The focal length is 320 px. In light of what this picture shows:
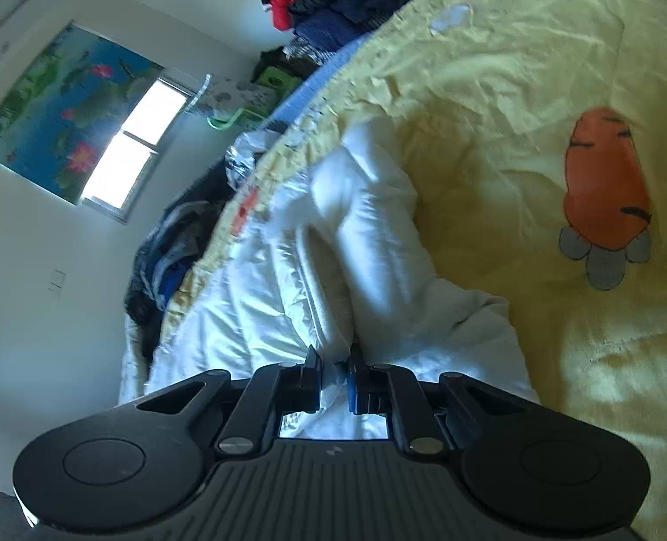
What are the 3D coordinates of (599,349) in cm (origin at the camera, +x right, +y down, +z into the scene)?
(9.6, 2.8, 8.6)

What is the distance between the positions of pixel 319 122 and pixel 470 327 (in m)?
0.411

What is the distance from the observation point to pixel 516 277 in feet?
0.421

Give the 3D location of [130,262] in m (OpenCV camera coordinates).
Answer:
(-1.324, -0.056, 1.822)

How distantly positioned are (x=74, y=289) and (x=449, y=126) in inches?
88.08

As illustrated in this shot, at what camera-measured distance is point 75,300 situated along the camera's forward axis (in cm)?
158.9

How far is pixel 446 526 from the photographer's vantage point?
0.113 feet

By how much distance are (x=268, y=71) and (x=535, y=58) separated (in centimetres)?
224.6

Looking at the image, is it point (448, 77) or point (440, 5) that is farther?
point (440, 5)

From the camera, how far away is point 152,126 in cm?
189.3

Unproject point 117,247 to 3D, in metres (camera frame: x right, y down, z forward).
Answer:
(-1.406, -0.153, 1.771)

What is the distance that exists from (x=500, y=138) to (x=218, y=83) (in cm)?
221.6

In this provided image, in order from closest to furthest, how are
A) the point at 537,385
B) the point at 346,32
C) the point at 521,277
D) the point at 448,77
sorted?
the point at 537,385
the point at 521,277
the point at 448,77
the point at 346,32

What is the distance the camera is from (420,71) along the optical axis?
0.893 feet

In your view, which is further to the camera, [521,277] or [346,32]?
[346,32]

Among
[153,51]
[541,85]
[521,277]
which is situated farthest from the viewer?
[153,51]

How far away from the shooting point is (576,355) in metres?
0.093

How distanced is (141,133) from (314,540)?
2481 millimetres

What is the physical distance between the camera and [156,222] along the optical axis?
6.301 feet

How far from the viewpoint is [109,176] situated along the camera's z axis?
1739mm

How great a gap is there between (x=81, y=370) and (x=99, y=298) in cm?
51.0

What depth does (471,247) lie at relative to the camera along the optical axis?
15.5 cm
